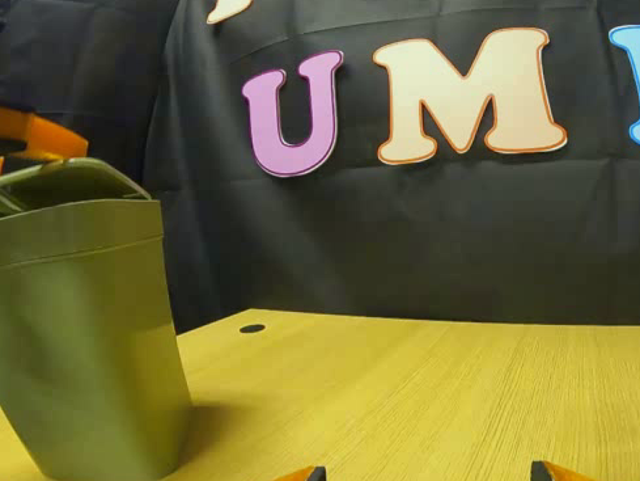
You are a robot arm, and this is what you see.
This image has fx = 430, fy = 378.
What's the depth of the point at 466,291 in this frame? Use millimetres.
744 millimetres
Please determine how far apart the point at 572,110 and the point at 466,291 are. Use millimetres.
417 millimetres
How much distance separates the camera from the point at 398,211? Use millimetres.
808 millimetres
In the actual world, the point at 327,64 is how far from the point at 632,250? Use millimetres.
739 millimetres
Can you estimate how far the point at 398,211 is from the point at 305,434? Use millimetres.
528 millimetres
